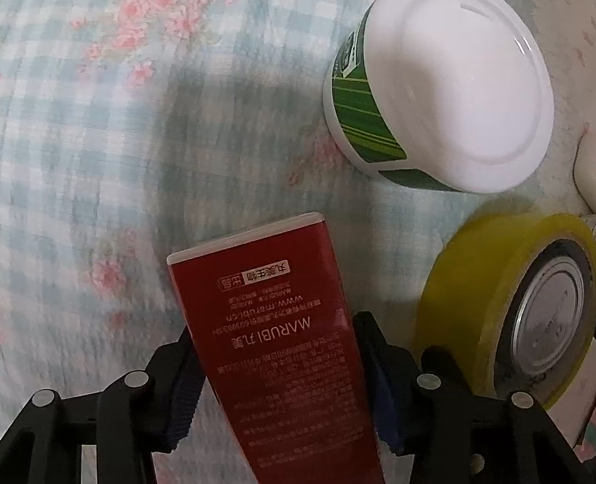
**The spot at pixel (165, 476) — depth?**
In camera coordinates, the spot at pixel (165, 476) has a depth of 10.2 centimeters.

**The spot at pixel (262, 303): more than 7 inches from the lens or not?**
no

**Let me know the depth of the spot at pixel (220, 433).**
The spot at pixel (220, 433) has a depth from the camera of 10.8 centimeters.

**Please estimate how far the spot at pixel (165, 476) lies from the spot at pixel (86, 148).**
The straight-line distance between the spot at pixel (165, 476) and the spot at pixel (86, 148) is 12.9 centimeters.

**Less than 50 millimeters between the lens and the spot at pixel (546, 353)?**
no

